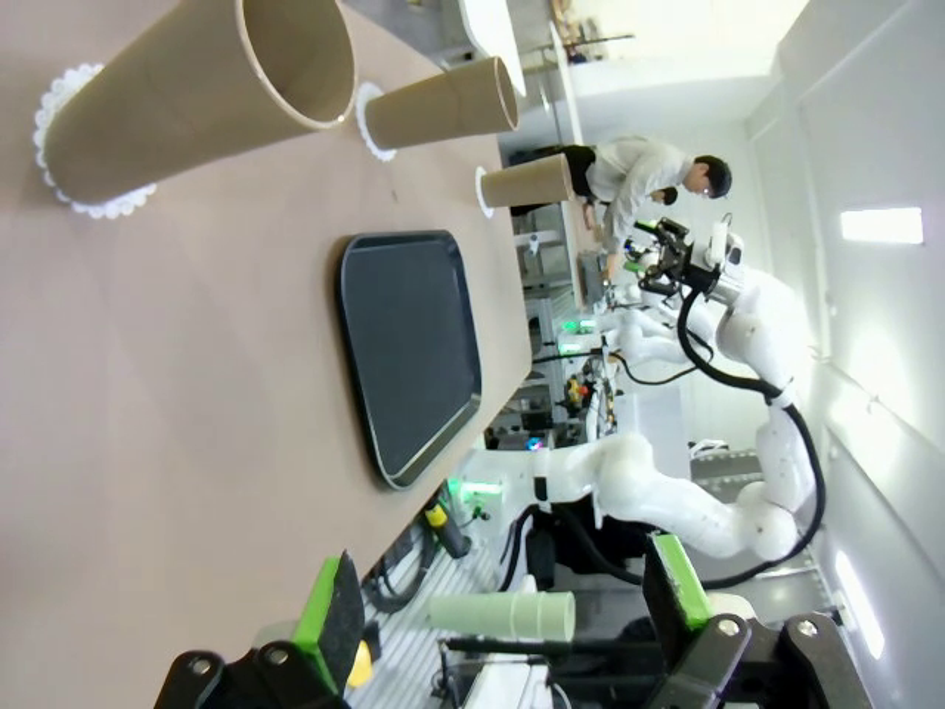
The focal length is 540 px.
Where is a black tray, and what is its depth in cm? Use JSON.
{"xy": [408, 331], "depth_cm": 61.3}
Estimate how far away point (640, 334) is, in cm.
242.9
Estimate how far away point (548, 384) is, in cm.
257.1
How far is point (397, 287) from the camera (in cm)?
59.7
